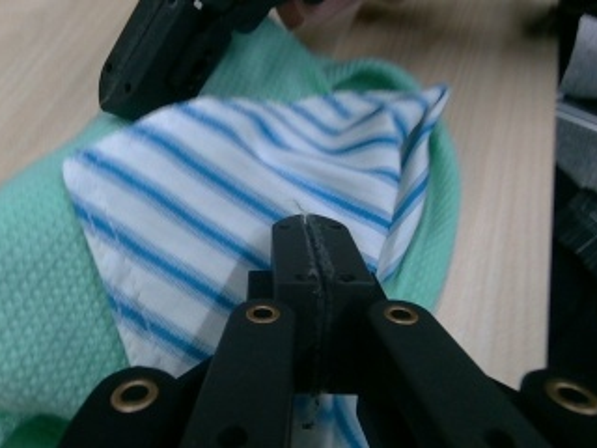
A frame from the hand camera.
Prompt: How far is the surface at 263,391 to the surface at 81,45?
Options: 69 cm | 35 cm | 137 cm | 17 cm
Response: 17 cm

Prompt: I need to know which of the surface at 81,45 and the surface at 41,178 is farther from the camera.
Options: the surface at 81,45 | the surface at 41,178
Response: the surface at 81,45

Prompt: Is the surface at 161,94 at less than 30 cm from the camera?
Options: Yes | No
Response: Yes

Prompt: What's the range from the camera to the surface at 263,391?
Options: 5 cm | 15 cm | 9 cm
Response: 5 cm

Prompt: The surface at 28,53 — depth?
Options: 8 cm | 16 cm | 32 cm
Response: 16 cm

